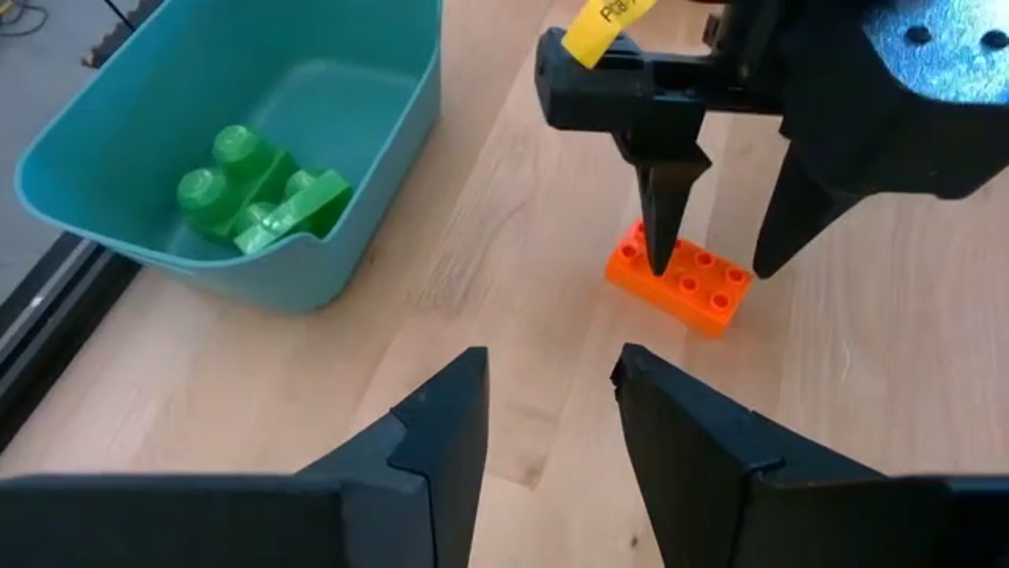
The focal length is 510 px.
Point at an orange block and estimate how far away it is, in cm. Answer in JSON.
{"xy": [699, 291], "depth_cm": 24.3}
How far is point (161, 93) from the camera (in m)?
0.272
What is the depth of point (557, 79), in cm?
15.7
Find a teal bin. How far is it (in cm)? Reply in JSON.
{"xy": [312, 70], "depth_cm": 34.5}
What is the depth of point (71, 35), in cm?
170.3
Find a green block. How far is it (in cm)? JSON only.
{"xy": [223, 188], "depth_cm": 26.6}
